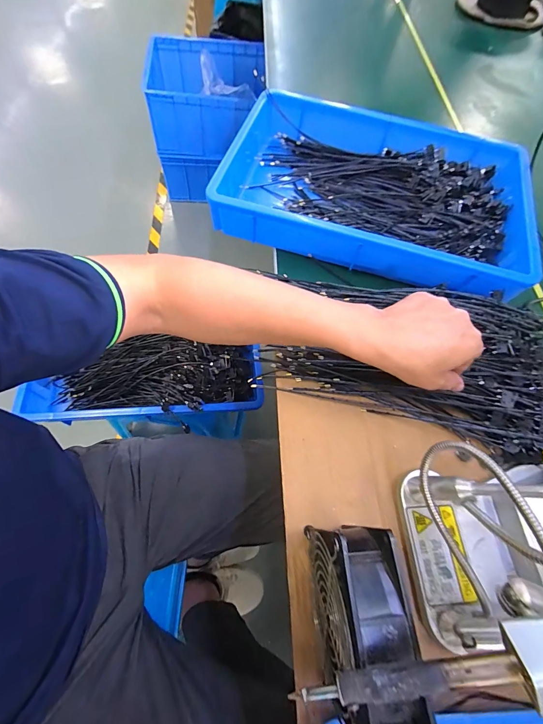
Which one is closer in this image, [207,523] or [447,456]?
[447,456]

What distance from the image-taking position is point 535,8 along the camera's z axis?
3.206 feet

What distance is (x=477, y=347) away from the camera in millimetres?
312

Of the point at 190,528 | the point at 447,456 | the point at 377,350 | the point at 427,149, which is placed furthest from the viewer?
the point at 427,149

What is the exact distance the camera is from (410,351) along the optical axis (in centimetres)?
30.4

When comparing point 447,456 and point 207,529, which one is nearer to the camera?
point 447,456

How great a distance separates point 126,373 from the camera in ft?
1.947

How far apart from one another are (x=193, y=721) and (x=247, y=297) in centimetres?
48.2

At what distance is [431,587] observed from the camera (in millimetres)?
320

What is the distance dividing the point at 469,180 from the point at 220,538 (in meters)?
0.690

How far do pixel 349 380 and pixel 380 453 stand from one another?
8.7 centimetres

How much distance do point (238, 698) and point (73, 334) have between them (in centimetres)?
52.2

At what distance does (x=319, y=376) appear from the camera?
40.6cm

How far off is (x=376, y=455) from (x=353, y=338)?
15.4cm

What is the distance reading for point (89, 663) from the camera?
1.248 ft

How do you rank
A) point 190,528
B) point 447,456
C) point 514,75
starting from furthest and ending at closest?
point 514,75
point 190,528
point 447,456

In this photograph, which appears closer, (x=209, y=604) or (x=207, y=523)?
(x=207, y=523)

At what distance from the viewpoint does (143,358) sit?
1.949 ft

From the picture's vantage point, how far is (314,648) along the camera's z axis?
286mm

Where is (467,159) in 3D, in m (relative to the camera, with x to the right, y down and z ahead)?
(0.329, -0.345, 0.555)

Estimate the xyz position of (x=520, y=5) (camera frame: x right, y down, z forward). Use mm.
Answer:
(753, -1087, 979)

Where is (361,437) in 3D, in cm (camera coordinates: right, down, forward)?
(10.2, 8.5, 39.0)

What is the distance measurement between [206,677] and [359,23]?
1.578 meters
